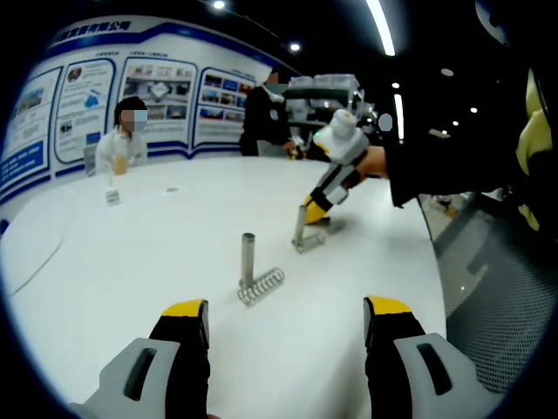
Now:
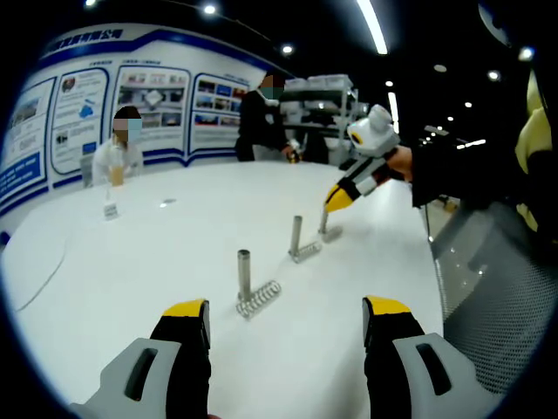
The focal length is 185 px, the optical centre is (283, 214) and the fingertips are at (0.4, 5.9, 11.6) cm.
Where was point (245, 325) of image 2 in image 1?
[246, 312]
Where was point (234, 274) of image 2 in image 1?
[237, 260]
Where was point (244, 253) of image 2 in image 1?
[249, 236]
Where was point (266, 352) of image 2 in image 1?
[267, 341]
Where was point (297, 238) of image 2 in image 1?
[301, 228]
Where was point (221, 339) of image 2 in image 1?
[220, 326]
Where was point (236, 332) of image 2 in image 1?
[237, 319]
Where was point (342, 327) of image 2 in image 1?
[342, 321]
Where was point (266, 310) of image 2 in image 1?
[268, 298]
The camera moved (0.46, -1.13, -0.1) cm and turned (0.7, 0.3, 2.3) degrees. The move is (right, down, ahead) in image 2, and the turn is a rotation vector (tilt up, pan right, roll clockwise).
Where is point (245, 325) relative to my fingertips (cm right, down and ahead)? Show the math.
Same point in image 1: (246, 312)
Lens distortion: too large to triangulate
Estimated depth ≈ 14.7 cm
Right of the camera ≈ -3.5 cm
Down from the camera ≈ 10.3 cm
Offset = (right, down, depth) - fingertips = (-3.5, 10.3, 14.7) - (0.4, 5.9, 11.6) = (-3.9, 4.4, 3.1) cm
Between the fingers? no
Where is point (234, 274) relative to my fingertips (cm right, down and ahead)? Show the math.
Same point in image 1: (237, 260)
Lens distortion: small
With the camera's turn undone = (237, 260) rotated by (-0.7, -0.3, -2.3) degrees = (238, 264)
Parallax in y = 264 - 274 = -10 px
Pixels from centre = 264 - 214 = 50 px
Depth = (focal length × move down - pixels from centre × move ahead) / parallax = (185 × (-1.13) - 50 × (-0.1)) / (-10) = (-209.05 - (-5)) / (-10) = -204.05 / (-10) = 20.4 cm
Right of the camera ≈ -5.7 cm
Down from the camera ≈ 7.1 cm
Offset = (right, down, depth) - fingertips = (-5.7, 7.1, 20.4) - (0.4, 5.9, 11.6) = (-6.1, 1.2, 8.8) cm
Between the fingers? no
